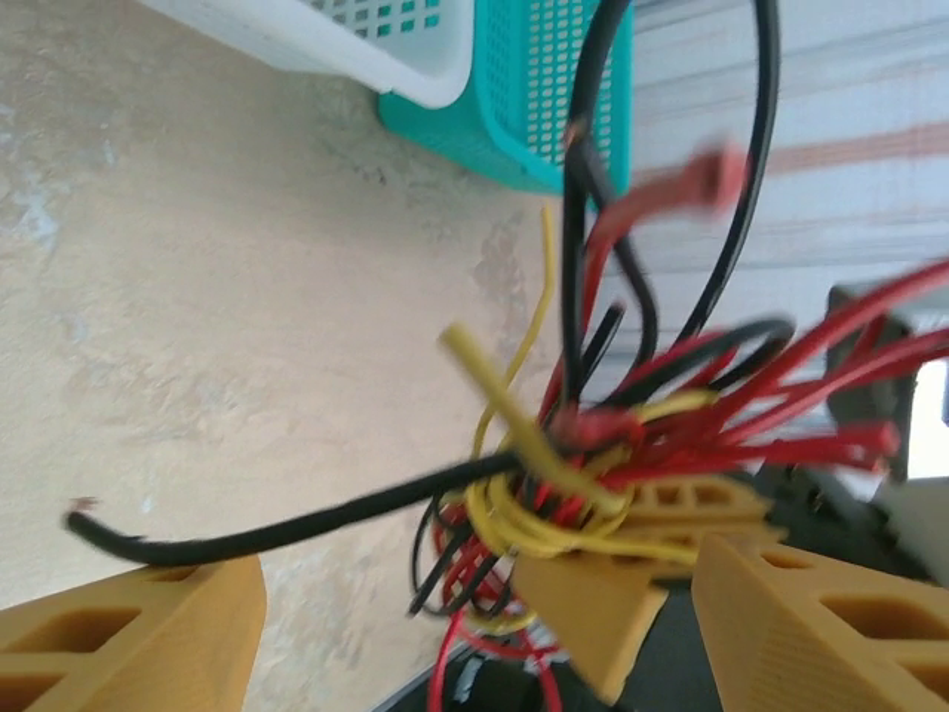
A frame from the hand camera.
The white basket at (407, 48): lateral and vertical shift needed to align the TCP?
A. right by 35 mm, then up by 83 mm B. left by 35 mm, then up by 83 mm C. left by 35 mm, then down by 83 mm D. right by 35 mm, then down by 83 mm
Answer:
B
Approach-axis distance from fingertips to the white basket at (407, 48), please.
A. 93 mm B. 271 mm C. 159 mm D. 55 mm
Answer:
B
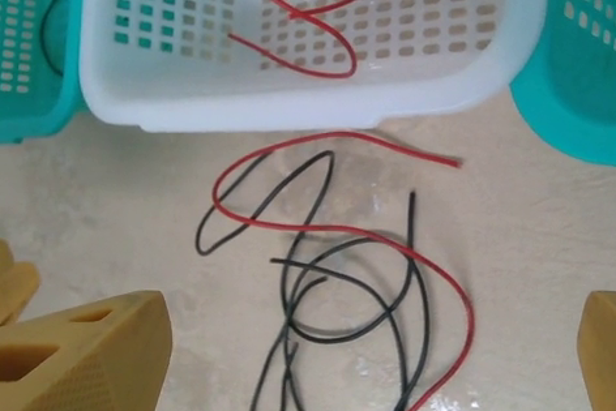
Approach-axis distance from fingertips to the white basket at (446, 28), please.
A. 125 mm B. 218 mm
Answer:
B
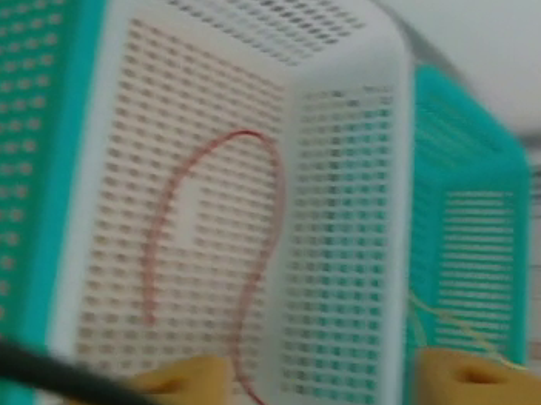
Approach-axis distance from fingertips to the white basket at (239, 33), please.
A. 394 mm B. 680 mm C. 229 mm D. 1172 mm
Answer:
A
